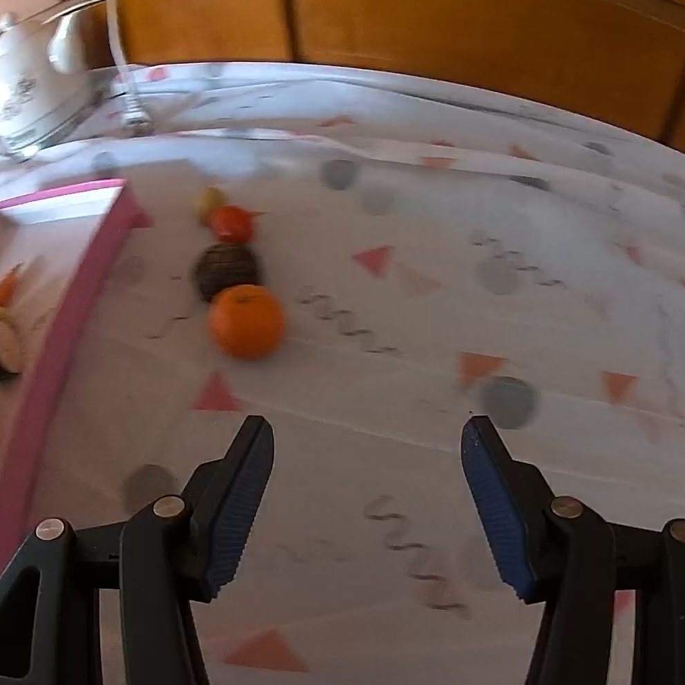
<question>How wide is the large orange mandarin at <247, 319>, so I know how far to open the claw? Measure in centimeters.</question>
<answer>3.9 centimeters</answer>
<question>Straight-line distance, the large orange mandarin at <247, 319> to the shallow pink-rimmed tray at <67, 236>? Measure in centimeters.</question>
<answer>20.8 centimeters</answer>
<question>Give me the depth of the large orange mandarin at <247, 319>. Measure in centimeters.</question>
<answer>20.2 centimeters</answer>
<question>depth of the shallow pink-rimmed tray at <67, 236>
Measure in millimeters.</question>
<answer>278 millimeters</answer>
